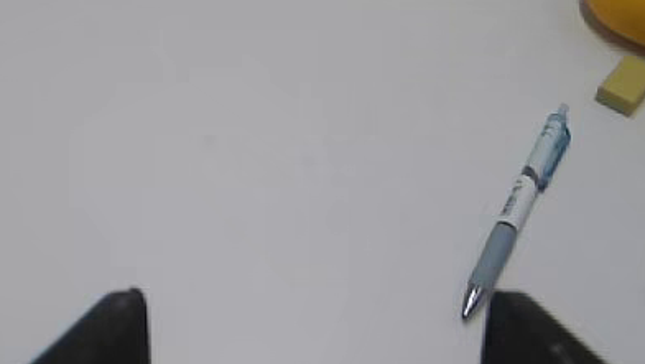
Looking at the image, how far left or right of the fingertips is the blue-grey pen near column 519, row 213? In inches, please. Answer in JSON. Count right as positive.
=> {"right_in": 4.3}
How far away along the pointing direction is the blue-grey pen near column 519, row 213 from the gripper fingertips? In inches, please. Answer in JSON.
=> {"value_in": 10.6}
